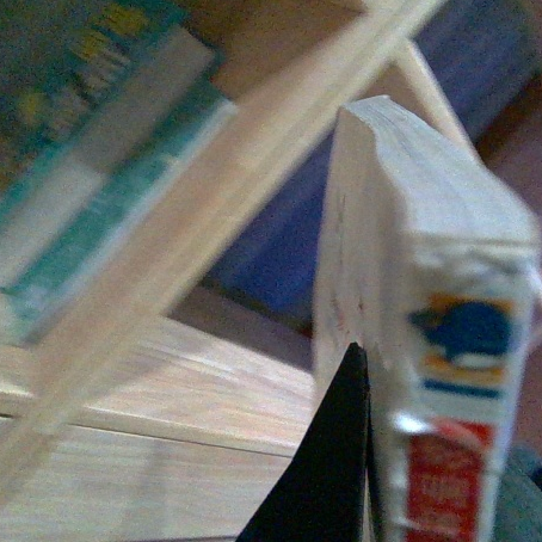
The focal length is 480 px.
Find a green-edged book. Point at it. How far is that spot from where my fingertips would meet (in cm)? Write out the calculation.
Where the fingertips would meet: at (381, 362), depth ≈ 10.2 cm
Green-edged book: at (97, 232), depth ≈ 34.4 cm
Ahead = object depth − fingertip depth = 34.4 − 10.2 = 24.2 cm
Right of the fingertips ≈ -18.5 cm
Down from the fingertips ≈ -4.3 cm
Distance = √(ahead² + right² + down²) = √(24.2² + (-18.5)² + (-4.3)²) = 30.8 cm
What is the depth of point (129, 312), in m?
0.315
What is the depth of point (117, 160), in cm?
36.0
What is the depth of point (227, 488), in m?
0.494
